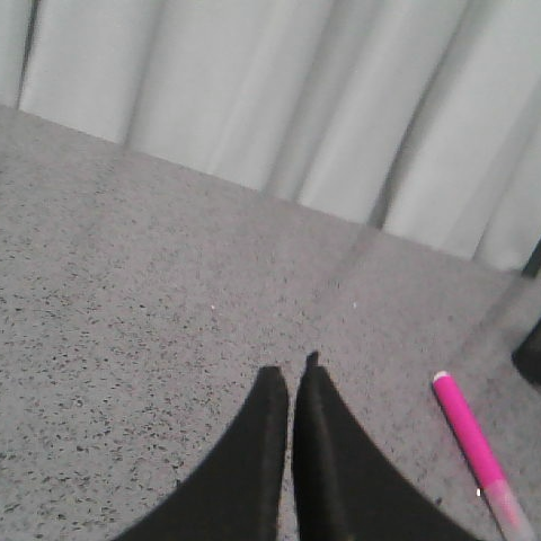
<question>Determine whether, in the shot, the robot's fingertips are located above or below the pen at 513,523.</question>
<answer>above</answer>
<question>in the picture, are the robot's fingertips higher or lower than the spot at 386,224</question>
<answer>lower</answer>
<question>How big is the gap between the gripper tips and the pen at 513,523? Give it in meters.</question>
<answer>0.258</answer>
